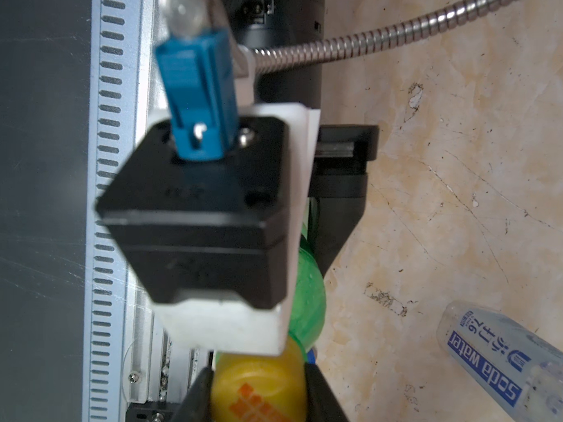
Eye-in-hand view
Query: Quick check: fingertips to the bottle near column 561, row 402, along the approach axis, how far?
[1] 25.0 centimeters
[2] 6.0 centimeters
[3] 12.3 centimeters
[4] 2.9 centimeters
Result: [2]
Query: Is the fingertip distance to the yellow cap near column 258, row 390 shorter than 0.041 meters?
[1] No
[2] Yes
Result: [2]
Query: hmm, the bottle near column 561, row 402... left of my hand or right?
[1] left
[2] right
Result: [2]
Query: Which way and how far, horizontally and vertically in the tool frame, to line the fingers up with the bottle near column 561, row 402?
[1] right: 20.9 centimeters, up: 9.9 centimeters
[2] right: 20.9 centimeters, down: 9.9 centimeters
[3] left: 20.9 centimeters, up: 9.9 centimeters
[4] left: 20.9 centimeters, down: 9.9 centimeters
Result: [2]
